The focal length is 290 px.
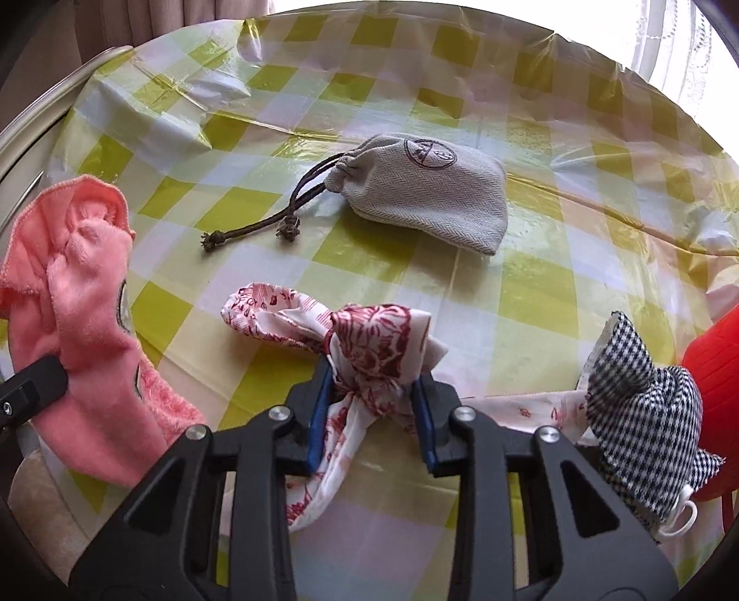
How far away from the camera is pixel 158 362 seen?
12.7cm

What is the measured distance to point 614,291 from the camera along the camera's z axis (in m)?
0.154

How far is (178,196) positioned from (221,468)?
0.849 feet

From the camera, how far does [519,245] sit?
0.582 feet

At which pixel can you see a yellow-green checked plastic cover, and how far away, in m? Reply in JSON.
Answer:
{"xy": [230, 208], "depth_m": 0.202}

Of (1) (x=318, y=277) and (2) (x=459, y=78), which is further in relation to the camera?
(2) (x=459, y=78)

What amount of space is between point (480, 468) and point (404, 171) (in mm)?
151

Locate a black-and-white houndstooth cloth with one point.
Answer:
(647, 416)

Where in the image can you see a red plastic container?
[715, 370]

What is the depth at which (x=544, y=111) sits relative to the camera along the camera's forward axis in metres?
0.258

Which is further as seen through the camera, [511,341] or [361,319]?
[511,341]

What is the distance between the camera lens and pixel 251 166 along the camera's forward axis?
0.240 m

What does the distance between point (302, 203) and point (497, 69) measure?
30.9 centimetres

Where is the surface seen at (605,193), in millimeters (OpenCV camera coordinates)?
(244, -100, 212)

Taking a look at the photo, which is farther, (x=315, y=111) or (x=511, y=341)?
(x=315, y=111)

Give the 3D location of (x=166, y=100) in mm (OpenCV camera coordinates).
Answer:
(-248, -224, 214)

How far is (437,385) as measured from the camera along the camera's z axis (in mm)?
94

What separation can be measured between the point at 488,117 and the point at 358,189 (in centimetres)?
22.8

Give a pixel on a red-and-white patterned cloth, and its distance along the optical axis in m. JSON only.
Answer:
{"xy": [374, 342], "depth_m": 0.087}

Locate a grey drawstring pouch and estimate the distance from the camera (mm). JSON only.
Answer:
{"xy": [425, 194], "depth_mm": 159}

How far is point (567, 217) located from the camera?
0.199 m

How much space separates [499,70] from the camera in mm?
256
